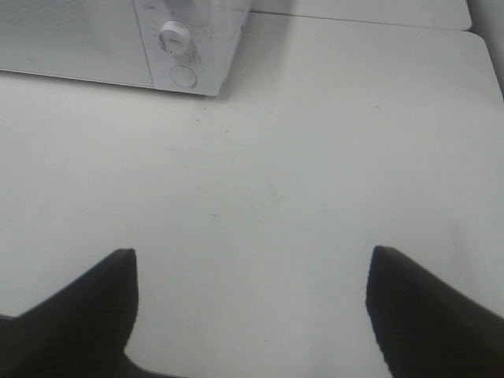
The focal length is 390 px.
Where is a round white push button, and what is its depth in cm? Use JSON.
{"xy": [183, 75], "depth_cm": 52.8}
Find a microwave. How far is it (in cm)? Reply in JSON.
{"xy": [165, 45], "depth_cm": 47.4}
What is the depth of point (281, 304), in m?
0.38
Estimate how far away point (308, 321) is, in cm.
37.0
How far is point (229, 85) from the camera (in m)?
0.59
